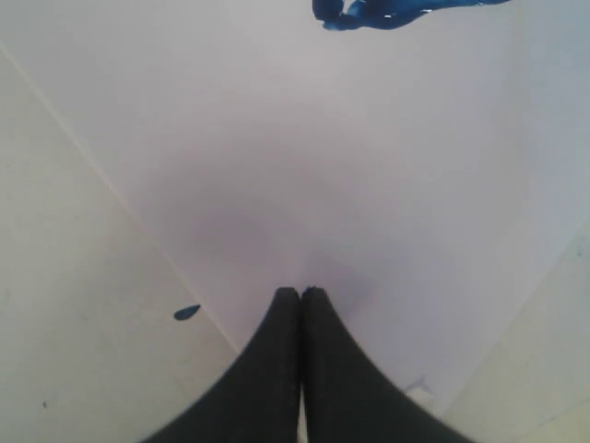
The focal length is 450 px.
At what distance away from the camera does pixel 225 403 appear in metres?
0.068

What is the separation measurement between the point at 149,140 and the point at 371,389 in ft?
0.309

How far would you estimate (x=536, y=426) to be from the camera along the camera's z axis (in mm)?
147

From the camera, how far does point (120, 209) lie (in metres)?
0.126

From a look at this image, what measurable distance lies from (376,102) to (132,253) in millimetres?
97

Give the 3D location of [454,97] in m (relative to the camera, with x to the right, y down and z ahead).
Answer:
(0.062, -0.040, 0.176)

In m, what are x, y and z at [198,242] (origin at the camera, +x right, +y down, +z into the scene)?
(-0.027, 0.012, 0.130)

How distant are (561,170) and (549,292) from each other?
2.04 inches

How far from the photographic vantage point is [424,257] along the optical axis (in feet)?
0.499

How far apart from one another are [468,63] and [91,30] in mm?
139

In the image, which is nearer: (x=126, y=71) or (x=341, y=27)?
(x=126, y=71)

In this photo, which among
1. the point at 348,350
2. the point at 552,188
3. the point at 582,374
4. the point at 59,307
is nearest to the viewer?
the point at 348,350

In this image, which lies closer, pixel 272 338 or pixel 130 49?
pixel 272 338

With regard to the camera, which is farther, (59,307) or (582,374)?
(582,374)

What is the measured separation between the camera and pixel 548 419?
0.149 meters

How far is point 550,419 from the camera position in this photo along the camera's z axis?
5.86 inches

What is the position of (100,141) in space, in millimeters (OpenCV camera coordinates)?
(-54, -17, 129)

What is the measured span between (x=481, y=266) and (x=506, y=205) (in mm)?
27

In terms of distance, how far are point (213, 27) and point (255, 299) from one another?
89mm

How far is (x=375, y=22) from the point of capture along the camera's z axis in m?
0.173

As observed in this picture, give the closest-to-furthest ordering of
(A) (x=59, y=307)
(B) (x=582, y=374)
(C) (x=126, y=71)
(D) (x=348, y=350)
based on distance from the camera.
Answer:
(D) (x=348, y=350), (A) (x=59, y=307), (C) (x=126, y=71), (B) (x=582, y=374)

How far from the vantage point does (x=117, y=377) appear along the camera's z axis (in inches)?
4.51

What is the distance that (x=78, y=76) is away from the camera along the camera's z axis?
132 millimetres
